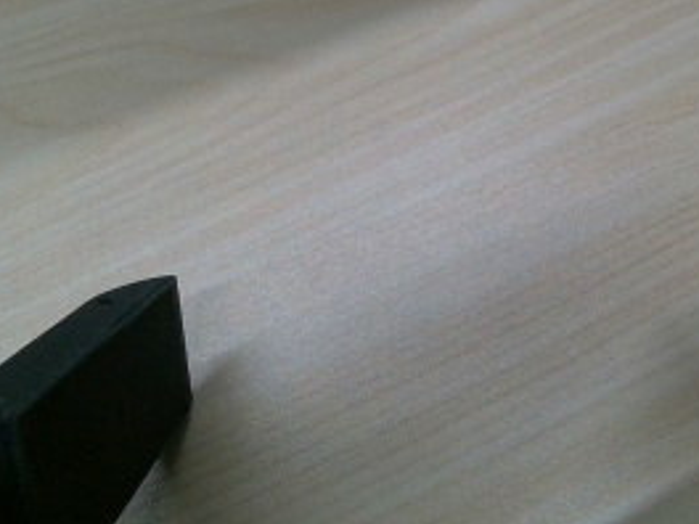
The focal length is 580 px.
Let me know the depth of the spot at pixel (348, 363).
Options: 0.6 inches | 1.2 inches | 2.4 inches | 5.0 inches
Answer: 5.0 inches
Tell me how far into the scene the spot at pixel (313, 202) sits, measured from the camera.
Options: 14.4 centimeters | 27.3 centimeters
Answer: 14.4 centimeters
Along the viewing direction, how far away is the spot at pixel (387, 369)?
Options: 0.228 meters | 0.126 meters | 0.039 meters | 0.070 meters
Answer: 0.126 meters
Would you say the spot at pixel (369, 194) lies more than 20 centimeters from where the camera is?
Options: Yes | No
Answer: No
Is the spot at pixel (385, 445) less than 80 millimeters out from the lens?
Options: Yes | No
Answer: No
